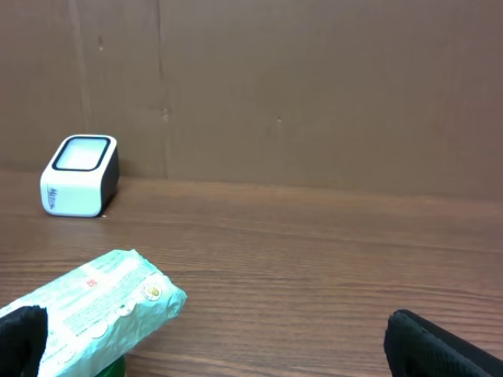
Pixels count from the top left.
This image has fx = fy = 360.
> How far are the tips of the gripper jaws from the teal packet?
12.8 centimeters
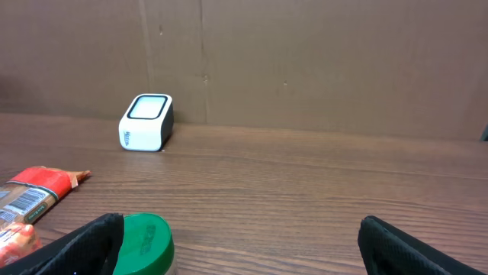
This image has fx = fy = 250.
> How far are the tips of the gripper jaws from the green lid?
14.3 centimeters
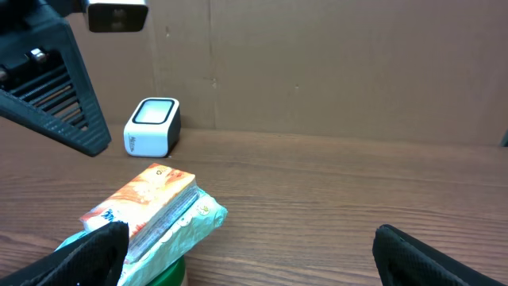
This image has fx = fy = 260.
> How far are the tips of the gripper jaws from the green lid?
13.7 centimeters
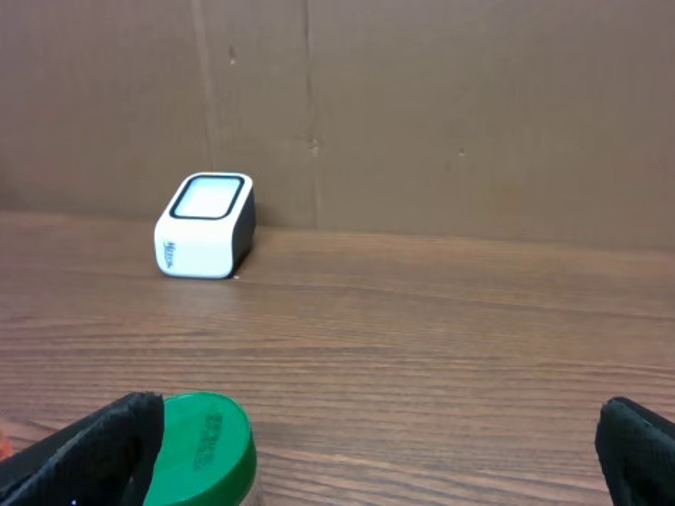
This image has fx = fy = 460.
> How far are the tips of the gripper jaws from the green lid?
14.3 centimeters
